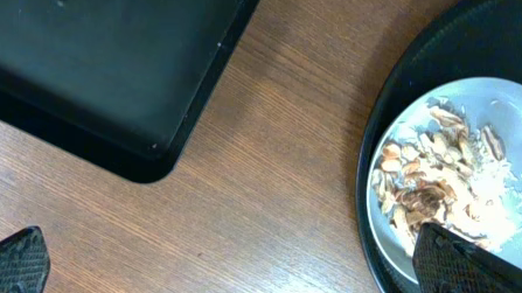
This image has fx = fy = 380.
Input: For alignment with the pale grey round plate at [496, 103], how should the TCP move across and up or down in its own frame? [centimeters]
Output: right: 22.6 cm / down: 6.4 cm
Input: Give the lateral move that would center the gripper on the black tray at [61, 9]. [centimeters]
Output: left: 13.8 cm
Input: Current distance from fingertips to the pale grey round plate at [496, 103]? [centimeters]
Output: approx. 32.5 cm
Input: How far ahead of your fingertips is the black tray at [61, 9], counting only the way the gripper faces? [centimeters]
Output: approx. 23.4 cm
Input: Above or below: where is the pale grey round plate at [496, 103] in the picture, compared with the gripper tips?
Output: above
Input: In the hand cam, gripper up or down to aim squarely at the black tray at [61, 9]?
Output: up
